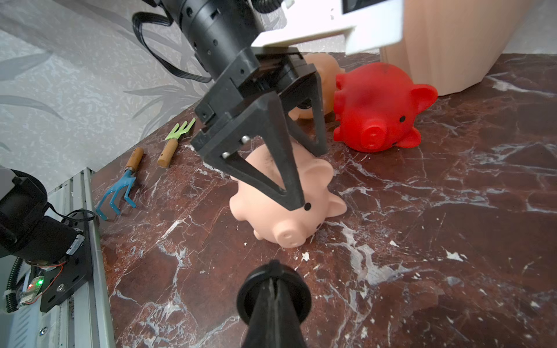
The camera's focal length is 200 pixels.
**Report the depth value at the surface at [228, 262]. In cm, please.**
25.5 cm

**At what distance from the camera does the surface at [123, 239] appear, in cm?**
34.3 cm

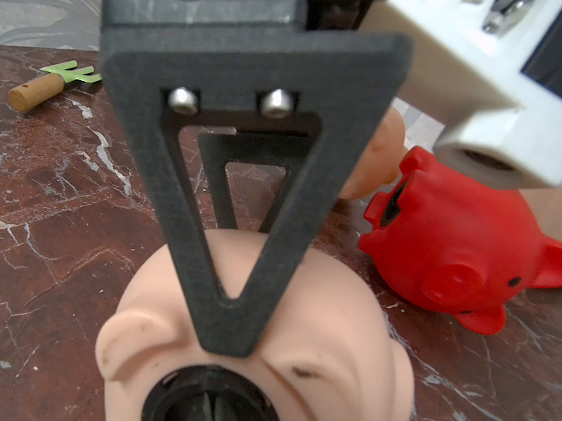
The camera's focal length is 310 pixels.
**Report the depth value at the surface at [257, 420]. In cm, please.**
8.8 cm

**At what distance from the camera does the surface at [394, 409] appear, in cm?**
11.5 cm

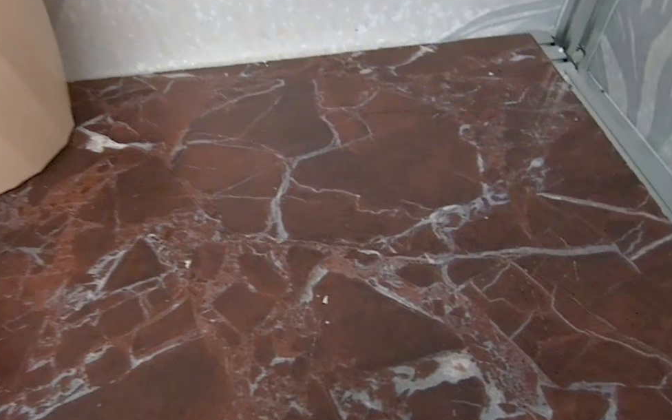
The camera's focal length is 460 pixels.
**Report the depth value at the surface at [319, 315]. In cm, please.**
30.4 cm

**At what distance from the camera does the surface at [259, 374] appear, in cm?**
27.7 cm

